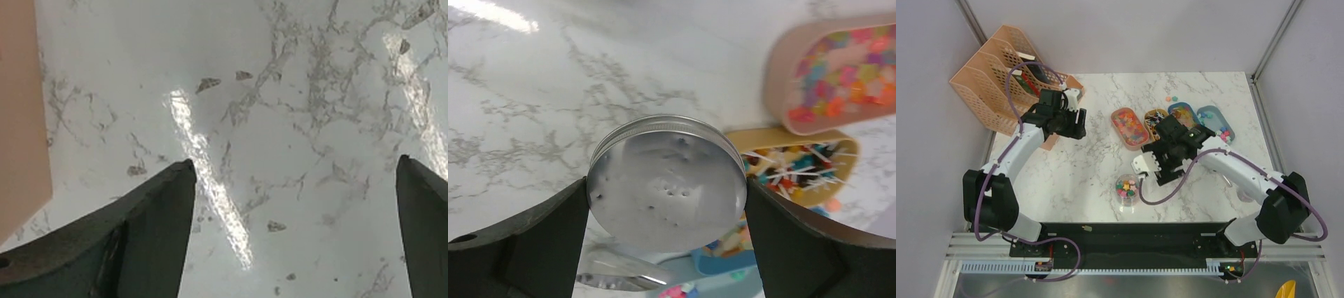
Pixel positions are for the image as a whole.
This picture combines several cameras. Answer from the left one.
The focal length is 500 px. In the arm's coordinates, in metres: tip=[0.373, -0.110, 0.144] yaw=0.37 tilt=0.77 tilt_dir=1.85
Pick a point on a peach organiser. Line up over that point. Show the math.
Peach organiser: pixel (0, 59)
Spot straight below the gripper: (275, 117)
Gap right in the image ≈ -0.123 m
Gap up in the image ≈ 0.034 m
Image right, in the arm's axes = (cos(yaw), sin(yaw)) = (cos(0.37), sin(0.37)) = (0.932, 0.362)
Image up, in the arm's axes = (-sin(yaw), cos(yaw)) = (-0.362, 0.932)
Move = gap right × image right + gap up × image up = -0.123 × (0.932, 0.362) + 0.034 × (-0.362, 0.932) = (-0.127, -0.013) m
Goal = tip + move = (0.373, -0.110) + (-0.127, -0.013) = (0.246, -0.123) m
Length of the move = √((-0.127)² + (-0.013)²) = 0.128 m
Already lined up (within 0.02 m)? 0.128 ≥ 0.02, so no
